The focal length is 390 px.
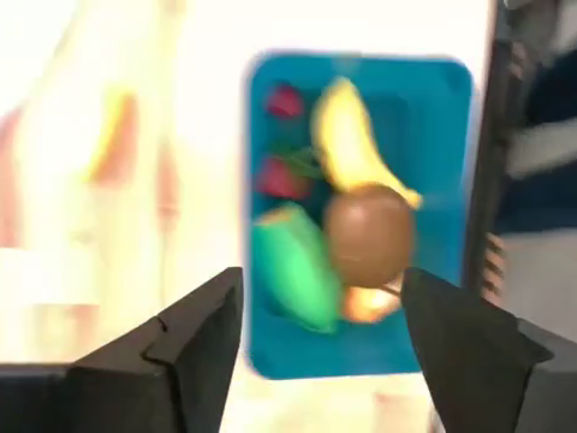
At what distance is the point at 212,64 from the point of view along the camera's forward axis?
0.259 meters

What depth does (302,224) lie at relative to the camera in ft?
0.789

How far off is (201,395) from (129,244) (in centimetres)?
22.3

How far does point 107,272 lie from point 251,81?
168mm

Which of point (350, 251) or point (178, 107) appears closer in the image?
point (350, 251)

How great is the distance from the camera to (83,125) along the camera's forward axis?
257 millimetres

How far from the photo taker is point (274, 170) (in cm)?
24.7

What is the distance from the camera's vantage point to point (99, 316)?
11.01 inches

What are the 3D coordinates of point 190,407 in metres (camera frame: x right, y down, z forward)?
(-0.017, 0.033, 0.067)

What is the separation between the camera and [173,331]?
6.8 centimetres

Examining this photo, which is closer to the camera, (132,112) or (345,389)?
(132,112)

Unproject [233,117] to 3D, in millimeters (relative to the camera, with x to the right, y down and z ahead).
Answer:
(-37, -68, 266)

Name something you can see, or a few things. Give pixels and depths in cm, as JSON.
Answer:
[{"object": "banana", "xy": [350, 136], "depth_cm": 24.3}, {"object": "teal tupperware", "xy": [436, 175], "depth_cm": 24.1}]

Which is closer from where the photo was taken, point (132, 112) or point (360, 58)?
point (360, 58)

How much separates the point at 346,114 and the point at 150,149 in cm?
13.2

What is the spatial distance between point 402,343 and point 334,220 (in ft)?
0.320

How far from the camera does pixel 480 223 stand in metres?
0.292

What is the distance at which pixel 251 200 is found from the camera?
0.235m
